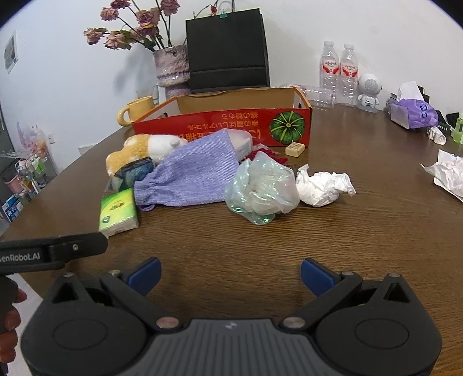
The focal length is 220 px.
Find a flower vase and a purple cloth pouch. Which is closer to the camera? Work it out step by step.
Flower vase: pixel (171, 69), depth ≈ 60.7 cm
Purple cloth pouch: pixel (191, 176), depth ≈ 27.1 cm
Depths: 27.1 < 60.7
Closer: purple cloth pouch
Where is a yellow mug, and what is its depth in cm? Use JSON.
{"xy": [136, 111], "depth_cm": 59.8}
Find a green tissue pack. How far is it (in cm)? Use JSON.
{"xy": [119, 211], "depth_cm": 23.2}
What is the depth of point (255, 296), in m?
0.160
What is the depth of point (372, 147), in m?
0.341
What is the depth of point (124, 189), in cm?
26.8
